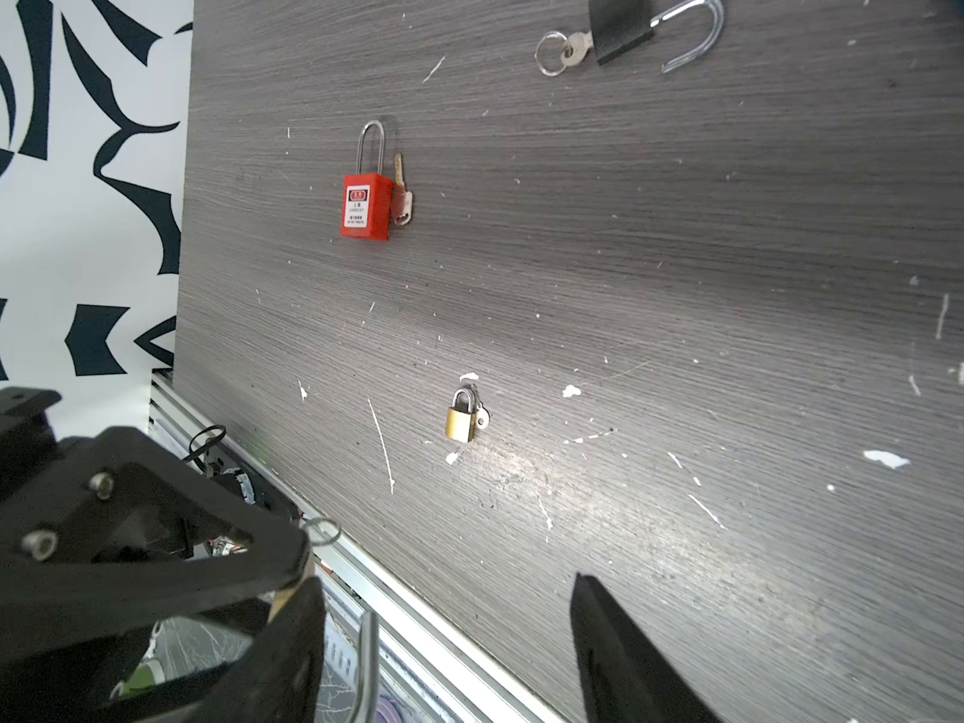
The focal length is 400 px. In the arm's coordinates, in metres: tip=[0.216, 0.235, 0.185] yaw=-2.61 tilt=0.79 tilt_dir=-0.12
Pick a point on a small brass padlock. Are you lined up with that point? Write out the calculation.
Small brass padlock: at (462, 416)
Where the gripper would land if lowered vertically: (637, 454)
Offset right in the picture ≈ -0.115 m
Offset up in the picture ≈ 0.012 m
Picture right, in the arm's axes = (cos(yaw), sin(yaw)) = (cos(-2.61), sin(-2.61)) = (-0.862, -0.507)
Picture up, in the arm's axes = (-sin(yaw), cos(yaw)) = (0.507, -0.862)
Move = offset right × picture right + offset up × picture up = -0.115 × (-0.862, -0.507) + 0.012 × (0.507, -0.862) = (0.105, 0.048) m
New position = tip + move = (0.216, 0.235) + (0.105, 0.048) = (0.321, 0.283) m
Length of the move = √(0.105² + 0.048²) = 0.115 m
Lined up (within 0.02 m)? 0.115 ≥ 0.02, so no
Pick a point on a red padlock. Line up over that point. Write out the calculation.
Red padlock: at (364, 203)
Where the gripper would land if lowered vertically: (637, 454)
Offset right in the picture ≈ -0.198 m
Offset up in the picture ≈ 0.166 m
Picture right, in the arm's axes = (cos(yaw), sin(yaw)) = (cos(-2.61), sin(-2.61)) = (-0.862, -0.507)
Picture up, in the arm's axes = (-sin(yaw), cos(yaw)) = (0.507, -0.862)
Move = offset right × picture right + offset up × picture up = -0.198 × (-0.862, -0.507) + 0.166 × (0.507, -0.862) = (0.255, -0.043) m
New position = tip + move = (0.216, 0.235) + (0.255, -0.043) = (0.471, 0.192) m
Length of the move = √(0.255² + (-0.043)²) = 0.259 m
Lined up before moving (within 0.02 m)? 0.259 ≥ 0.02, so no
